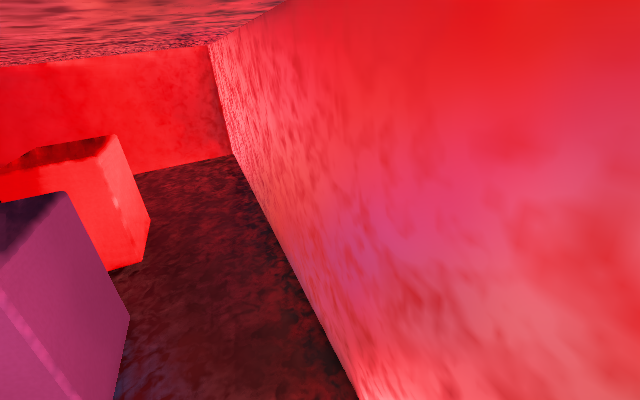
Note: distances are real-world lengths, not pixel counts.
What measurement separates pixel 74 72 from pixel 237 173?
0.73 metres

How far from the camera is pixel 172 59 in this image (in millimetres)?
1324

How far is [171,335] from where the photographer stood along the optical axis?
0.56m

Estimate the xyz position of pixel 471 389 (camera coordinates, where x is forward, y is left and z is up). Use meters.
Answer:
(0.177, -0.085, -0.106)

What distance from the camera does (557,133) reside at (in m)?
0.10

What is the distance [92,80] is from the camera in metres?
1.25

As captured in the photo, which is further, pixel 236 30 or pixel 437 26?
pixel 236 30

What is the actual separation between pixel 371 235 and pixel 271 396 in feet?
1.07

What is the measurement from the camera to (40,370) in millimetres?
326

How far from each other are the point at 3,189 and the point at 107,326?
1.166ft

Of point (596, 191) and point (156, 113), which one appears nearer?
point (596, 191)

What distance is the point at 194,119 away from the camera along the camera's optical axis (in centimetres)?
144.3

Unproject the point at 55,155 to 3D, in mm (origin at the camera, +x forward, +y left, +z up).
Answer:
(654, 548, 92)

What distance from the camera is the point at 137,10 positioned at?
0.846 feet

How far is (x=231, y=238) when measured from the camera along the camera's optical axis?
2.703ft

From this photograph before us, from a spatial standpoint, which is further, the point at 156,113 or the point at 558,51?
the point at 156,113

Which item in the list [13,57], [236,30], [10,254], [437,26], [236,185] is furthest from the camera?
[236,185]

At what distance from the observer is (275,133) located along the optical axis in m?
0.49

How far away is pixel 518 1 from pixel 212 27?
1.657ft

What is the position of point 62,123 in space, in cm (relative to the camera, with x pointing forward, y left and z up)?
(127.1, 103.7, 30.8)

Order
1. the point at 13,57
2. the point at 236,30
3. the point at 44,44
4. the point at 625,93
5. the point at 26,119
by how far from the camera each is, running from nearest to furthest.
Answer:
the point at 625,93 < the point at 44,44 < the point at 236,30 < the point at 13,57 < the point at 26,119

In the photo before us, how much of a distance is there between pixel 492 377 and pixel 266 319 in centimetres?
46.4

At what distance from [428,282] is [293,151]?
0.27 meters
